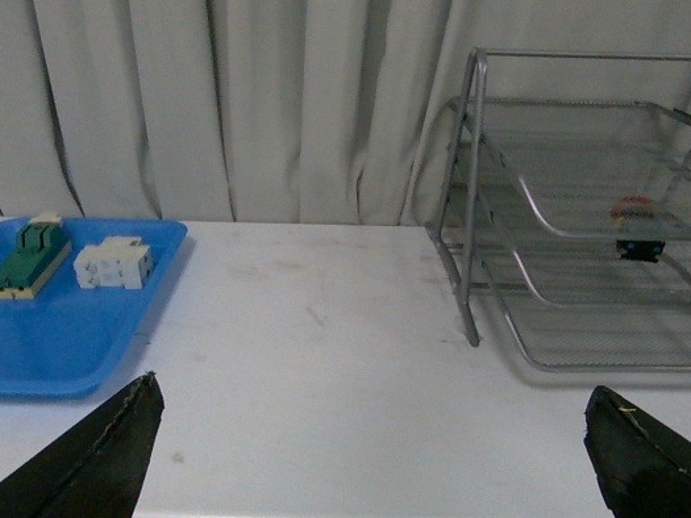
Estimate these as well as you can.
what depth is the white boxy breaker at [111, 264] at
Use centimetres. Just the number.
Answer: 58.3
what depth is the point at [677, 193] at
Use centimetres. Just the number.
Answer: 70.6
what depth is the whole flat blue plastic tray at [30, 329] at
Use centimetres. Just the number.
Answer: 52.4
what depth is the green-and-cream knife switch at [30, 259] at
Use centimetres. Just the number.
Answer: 59.1
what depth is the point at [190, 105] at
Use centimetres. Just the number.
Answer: 64.9
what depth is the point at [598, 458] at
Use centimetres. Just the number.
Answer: 9.6
